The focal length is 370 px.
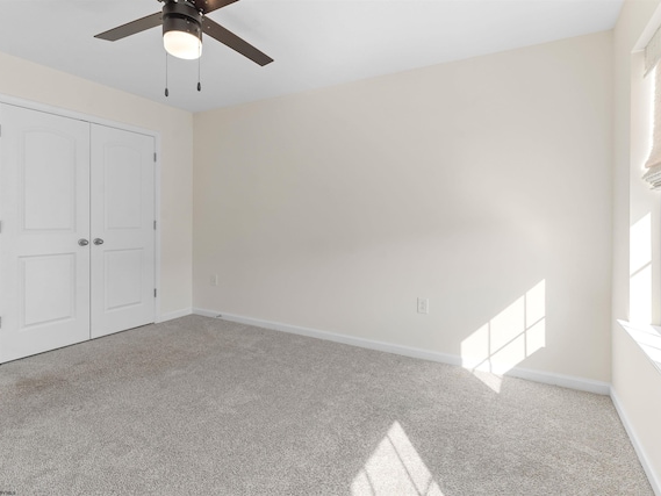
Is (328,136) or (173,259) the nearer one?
(328,136)

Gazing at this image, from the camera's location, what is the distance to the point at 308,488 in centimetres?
157

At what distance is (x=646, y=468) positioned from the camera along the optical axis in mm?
1637

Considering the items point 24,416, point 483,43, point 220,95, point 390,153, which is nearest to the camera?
point 24,416

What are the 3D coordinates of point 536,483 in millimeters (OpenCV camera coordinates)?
(892, 1022, 1584)

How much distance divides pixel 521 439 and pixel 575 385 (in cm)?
94

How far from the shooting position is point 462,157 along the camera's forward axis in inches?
114

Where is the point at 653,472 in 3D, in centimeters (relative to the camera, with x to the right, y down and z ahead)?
(139, 97, 156)

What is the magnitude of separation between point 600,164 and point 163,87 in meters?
3.80

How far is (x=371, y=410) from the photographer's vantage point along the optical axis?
223 cm

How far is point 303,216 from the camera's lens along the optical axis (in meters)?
3.72

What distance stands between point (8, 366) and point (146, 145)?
237 centimetres

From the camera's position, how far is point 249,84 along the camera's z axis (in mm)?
3503

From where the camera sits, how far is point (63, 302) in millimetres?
3414

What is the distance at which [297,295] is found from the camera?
380cm

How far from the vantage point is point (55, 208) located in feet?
10.9

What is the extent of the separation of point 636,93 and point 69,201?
432 centimetres

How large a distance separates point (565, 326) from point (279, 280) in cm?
258

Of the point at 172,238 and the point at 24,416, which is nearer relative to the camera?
the point at 24,416

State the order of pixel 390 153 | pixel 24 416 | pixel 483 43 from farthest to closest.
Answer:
pixel 390 153, pixel 483 43, pixel 24 416

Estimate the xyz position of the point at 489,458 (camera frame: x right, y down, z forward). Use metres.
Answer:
(0.77, 1.01, 1.77)

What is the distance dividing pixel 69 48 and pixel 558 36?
11.7ft
